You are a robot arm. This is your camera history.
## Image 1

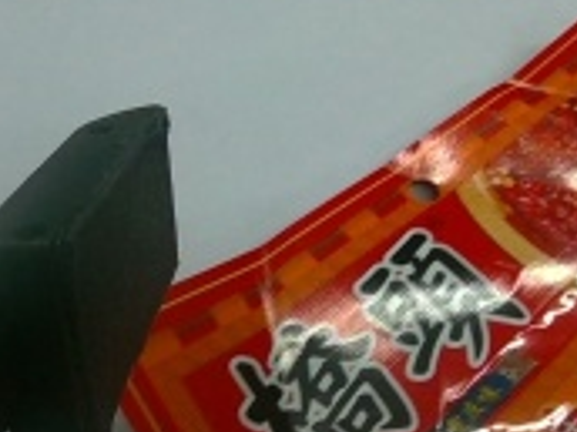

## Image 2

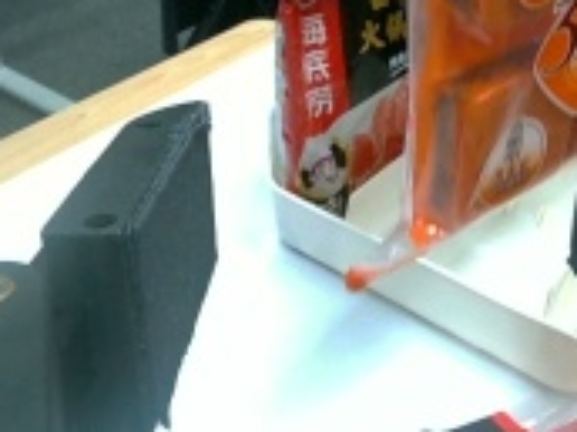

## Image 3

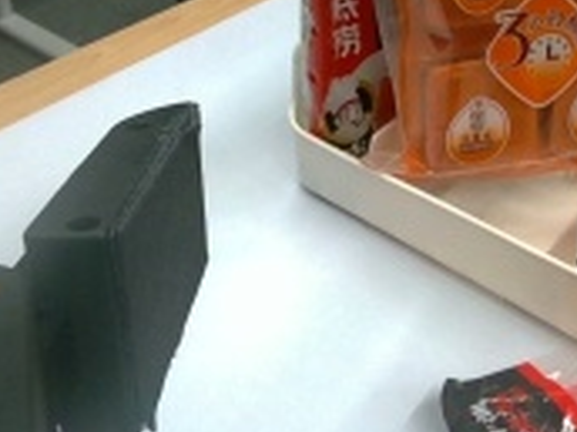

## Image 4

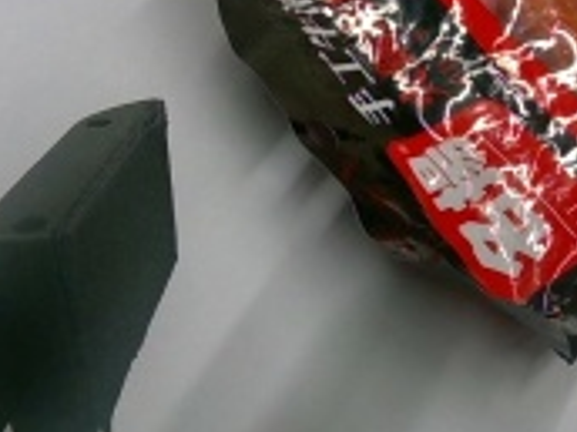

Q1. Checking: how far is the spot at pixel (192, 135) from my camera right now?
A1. Approximately 153 millimeters

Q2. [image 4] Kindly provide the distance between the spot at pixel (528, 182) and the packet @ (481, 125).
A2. Approximately 17 millimeters

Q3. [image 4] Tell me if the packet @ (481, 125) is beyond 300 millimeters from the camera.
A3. Nope

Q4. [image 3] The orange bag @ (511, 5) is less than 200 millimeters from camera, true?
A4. Nope

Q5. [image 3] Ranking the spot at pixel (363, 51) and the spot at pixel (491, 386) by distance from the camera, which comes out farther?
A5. The spot at pixel (363, 51)

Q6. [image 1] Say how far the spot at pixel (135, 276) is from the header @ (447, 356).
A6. Approximately 84 millimeters

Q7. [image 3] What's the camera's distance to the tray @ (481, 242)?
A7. Approximately 362 millimeters

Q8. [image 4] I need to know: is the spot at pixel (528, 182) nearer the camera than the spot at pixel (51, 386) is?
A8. Nope

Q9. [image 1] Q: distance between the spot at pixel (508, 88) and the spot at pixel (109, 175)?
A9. Approximately 148 millimeters

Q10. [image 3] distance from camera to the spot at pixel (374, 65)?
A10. Approximately 401 millimeters

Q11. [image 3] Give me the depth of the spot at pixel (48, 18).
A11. Approximately 1947 millimeters

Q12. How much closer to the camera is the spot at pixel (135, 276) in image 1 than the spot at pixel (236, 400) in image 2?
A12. 282 millimeters

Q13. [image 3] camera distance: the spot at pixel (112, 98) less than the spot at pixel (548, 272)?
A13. Nope

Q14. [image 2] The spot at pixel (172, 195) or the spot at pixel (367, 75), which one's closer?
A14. The spot at pixel (172, 195)

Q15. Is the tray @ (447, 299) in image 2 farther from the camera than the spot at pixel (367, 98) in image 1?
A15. Yep

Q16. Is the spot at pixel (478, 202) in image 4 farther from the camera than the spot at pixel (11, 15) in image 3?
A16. Nope

